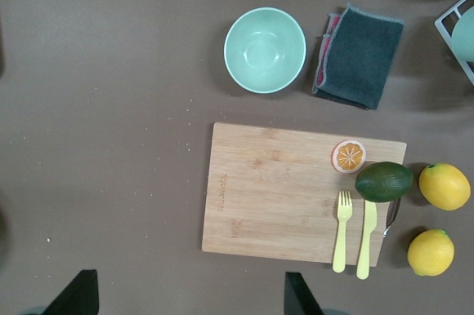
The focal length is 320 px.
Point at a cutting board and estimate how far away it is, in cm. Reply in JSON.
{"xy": [279, 195], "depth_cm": 55.5}
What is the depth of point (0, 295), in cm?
63.0
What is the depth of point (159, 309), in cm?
63.1
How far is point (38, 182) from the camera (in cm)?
57.1
